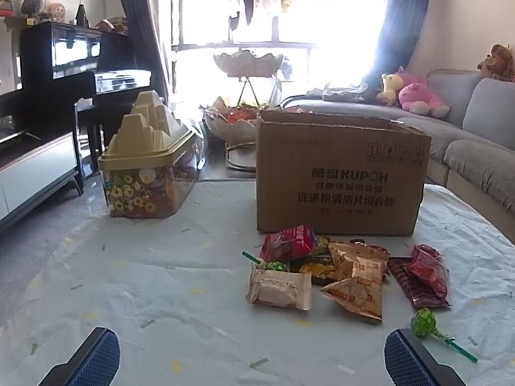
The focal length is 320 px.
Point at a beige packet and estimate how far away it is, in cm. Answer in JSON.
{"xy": [280, 289], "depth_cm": 29.7}
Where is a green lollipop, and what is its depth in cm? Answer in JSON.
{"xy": [424, 321], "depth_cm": 25.3}
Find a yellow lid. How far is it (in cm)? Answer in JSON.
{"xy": [144, 136], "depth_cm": 44.0}
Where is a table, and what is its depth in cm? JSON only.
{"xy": [151, 302], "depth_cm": 31.0}
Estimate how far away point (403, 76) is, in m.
2.38
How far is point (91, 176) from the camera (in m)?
2.09
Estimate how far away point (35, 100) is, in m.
1.46
